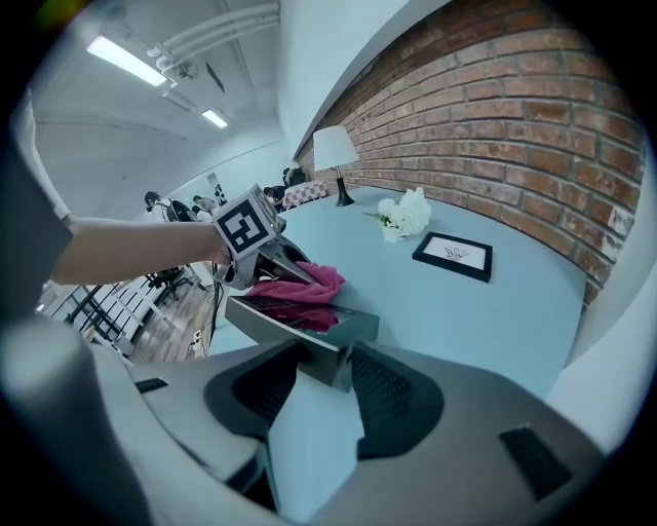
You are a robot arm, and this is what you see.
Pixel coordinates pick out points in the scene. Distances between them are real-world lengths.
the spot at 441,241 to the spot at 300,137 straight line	238.2 cm.
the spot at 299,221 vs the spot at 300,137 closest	The spot at 299,221.
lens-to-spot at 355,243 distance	40.6 cm.
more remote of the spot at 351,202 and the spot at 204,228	The spot at 351,202.
